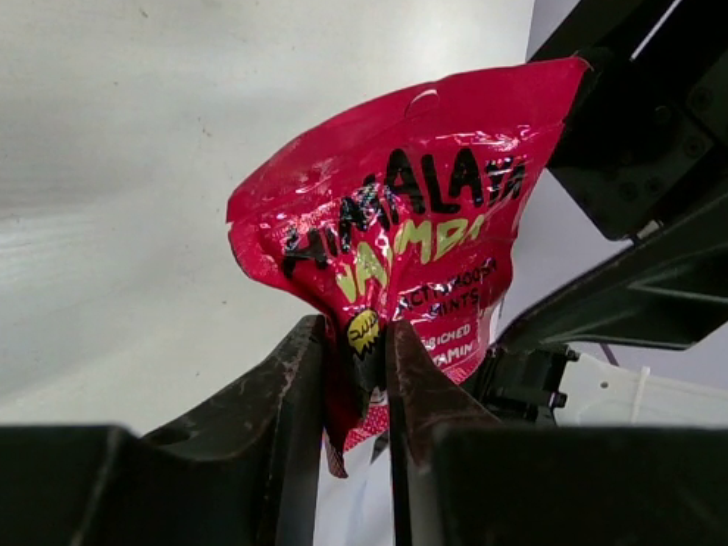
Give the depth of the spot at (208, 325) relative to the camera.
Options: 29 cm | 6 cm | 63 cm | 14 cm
29 cm

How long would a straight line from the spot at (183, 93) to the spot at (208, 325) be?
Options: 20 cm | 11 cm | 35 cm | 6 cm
11 cm

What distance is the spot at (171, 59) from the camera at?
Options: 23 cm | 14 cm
23 cm

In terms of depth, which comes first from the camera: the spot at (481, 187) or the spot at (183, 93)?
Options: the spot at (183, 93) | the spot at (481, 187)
the spot at (481, 187)

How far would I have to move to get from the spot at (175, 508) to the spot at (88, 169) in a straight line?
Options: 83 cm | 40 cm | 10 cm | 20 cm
20 cm

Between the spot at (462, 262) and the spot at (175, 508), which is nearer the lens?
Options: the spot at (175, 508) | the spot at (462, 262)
the spot at (175, 508)

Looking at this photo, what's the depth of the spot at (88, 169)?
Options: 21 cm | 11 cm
21 cm

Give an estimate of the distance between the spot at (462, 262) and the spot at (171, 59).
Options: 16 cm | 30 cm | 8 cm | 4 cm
16 cm

